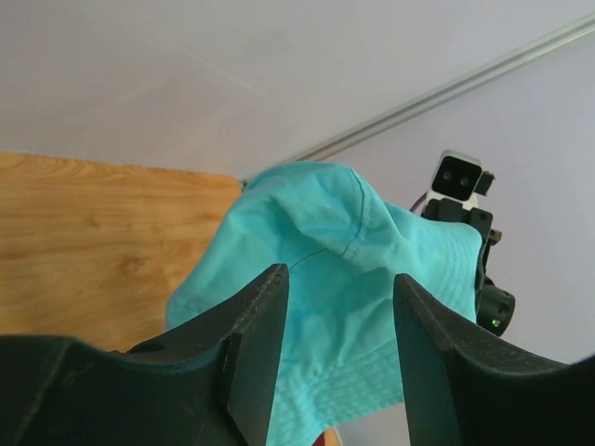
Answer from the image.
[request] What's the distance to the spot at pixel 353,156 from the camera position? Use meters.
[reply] Its depth is about 0.888 m.
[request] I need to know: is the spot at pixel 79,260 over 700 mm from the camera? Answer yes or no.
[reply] No.
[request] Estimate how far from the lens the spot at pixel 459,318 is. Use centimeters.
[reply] Estimated at 9.3 cm.
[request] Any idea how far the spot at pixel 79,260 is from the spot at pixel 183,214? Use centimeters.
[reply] I'd say 21.9 cm.
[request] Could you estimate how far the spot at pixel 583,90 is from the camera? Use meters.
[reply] About 0.703 m.
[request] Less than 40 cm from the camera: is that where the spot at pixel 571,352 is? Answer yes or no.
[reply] No.
